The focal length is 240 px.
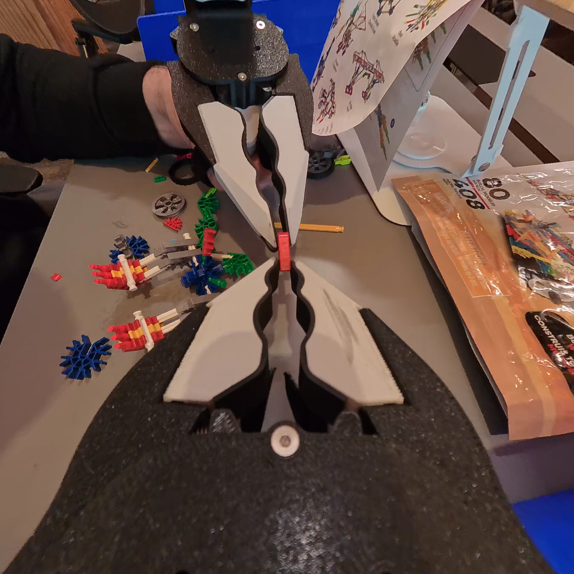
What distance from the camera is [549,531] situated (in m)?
0.106

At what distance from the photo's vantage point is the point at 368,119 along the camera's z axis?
0.778ft

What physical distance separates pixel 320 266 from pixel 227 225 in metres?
0.114

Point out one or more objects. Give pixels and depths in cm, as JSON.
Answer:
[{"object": "grey wheel", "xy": [169, 205], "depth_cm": 27.8}, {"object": "yellow rod", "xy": [320, 227], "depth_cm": 25.1}]

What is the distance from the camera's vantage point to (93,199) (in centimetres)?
29.7

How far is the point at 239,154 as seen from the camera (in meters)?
0.155

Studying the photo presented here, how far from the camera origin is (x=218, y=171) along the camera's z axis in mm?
154

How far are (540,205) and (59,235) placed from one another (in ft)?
1.699

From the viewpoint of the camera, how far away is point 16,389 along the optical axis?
196 mm

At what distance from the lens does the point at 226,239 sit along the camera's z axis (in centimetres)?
25.7

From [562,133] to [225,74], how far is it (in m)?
0.420

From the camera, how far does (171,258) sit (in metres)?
0.202

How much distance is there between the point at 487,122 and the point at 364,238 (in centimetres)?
13.7

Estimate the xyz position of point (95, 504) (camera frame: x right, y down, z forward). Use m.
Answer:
(-0.034, 0.039, 0.043)

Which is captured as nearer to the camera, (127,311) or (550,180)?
(127,311)

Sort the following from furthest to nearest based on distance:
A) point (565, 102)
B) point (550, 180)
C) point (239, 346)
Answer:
point (565, 102) > point (550, 180) > point (239, 346)

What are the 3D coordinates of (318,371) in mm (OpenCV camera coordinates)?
(9, 25, 71)

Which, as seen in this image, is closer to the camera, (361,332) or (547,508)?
(361,332)
